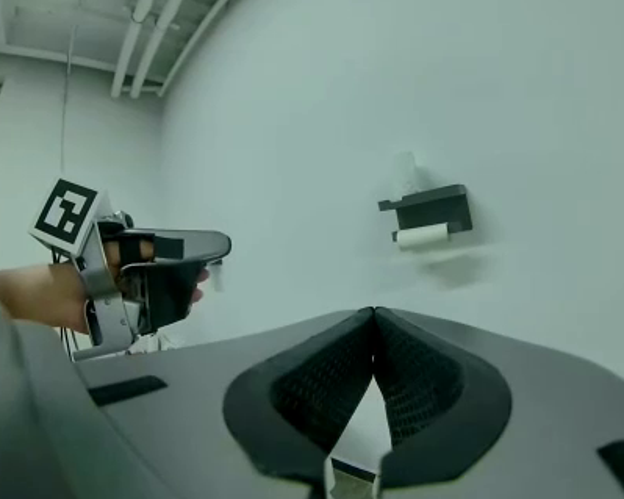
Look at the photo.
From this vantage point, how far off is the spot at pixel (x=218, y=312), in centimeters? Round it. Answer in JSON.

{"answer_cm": 142}

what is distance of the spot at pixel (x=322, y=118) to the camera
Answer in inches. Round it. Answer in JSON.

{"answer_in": 25}

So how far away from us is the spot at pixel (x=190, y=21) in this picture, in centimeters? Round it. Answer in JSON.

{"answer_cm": 138}

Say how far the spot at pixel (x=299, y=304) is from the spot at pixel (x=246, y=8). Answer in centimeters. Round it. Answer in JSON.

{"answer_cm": 154}

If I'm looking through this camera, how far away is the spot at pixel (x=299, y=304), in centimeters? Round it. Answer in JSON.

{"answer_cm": 85}

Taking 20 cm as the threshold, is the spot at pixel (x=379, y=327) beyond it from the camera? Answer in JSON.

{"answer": false}

